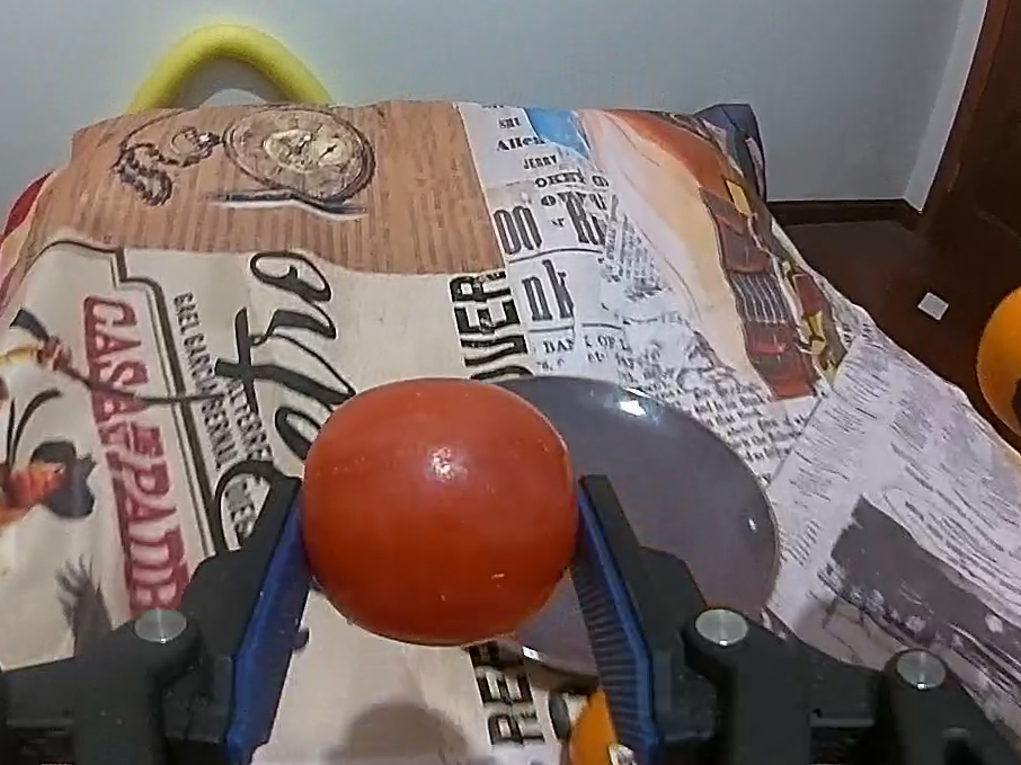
- What's the glossy red tomato's width (centimetres)?
- Around 4.2 centimetres.
- So how far is the glossy red tomato located at <440, 488> from the grey plate located at <690, 498> (centimetres)?
- Around 28.9 centimetres.
- How far into the scene is the grey plate, counting from the camera (centimetres)?
- Around 34.3 centimetres.
